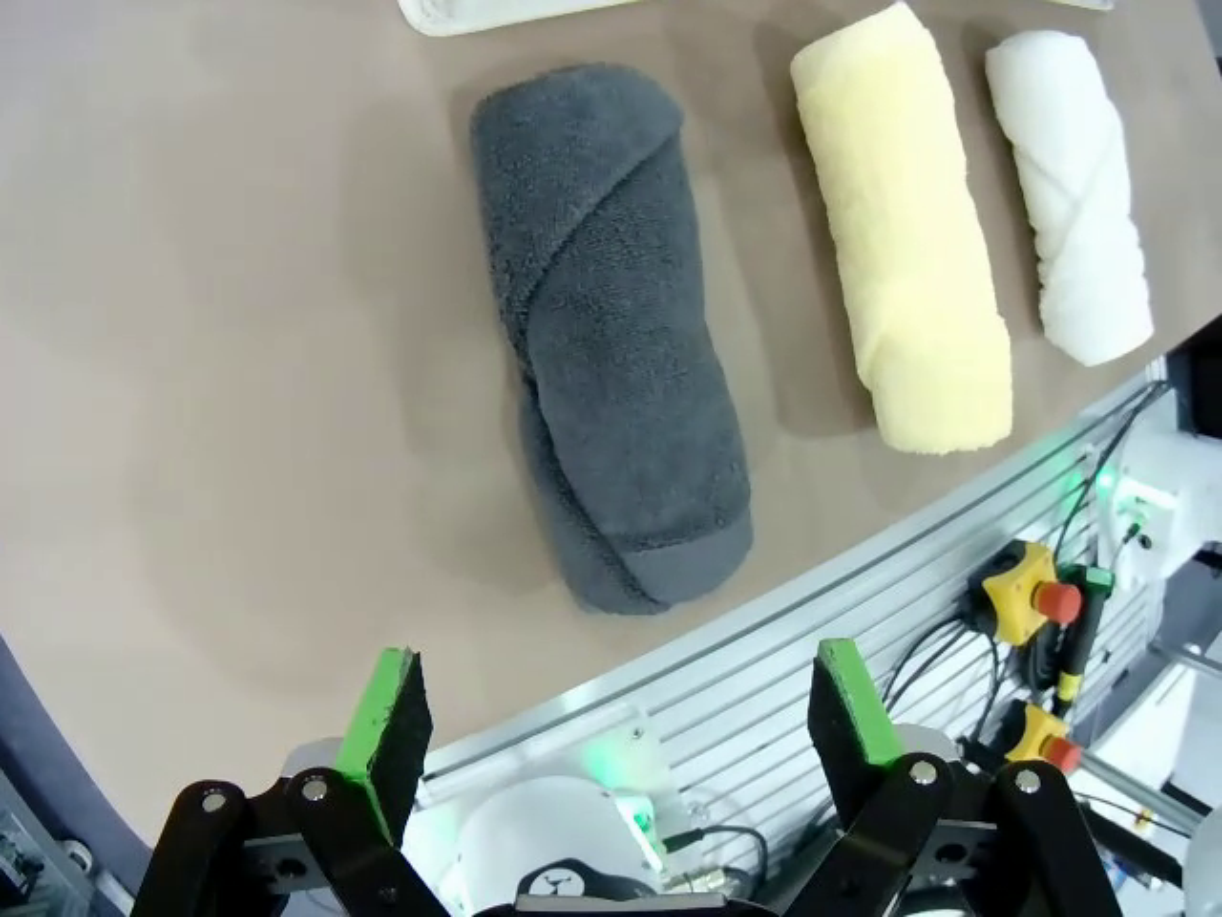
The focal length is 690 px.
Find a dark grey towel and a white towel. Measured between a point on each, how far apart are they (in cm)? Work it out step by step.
Dark grey towel: at (611, 365), depth ≈ 24.1 cm
White towel: at (1070, 191), depth ≈ 32.9 cm
Difference across the image ≈ 30.7 cm
Depth difference = 32.9 - 24.1 = 8.8 cm
Straight-line distance = sqrt(difference across the image^2 + depth difference^2) = sqrt(30.7^2 + 8.8^2) = 31.9 cm
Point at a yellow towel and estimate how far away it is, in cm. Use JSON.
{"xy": [902, 230], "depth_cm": 28.6}
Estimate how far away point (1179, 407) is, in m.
0.741
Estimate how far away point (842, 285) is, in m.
0.331
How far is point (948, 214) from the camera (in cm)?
28.0
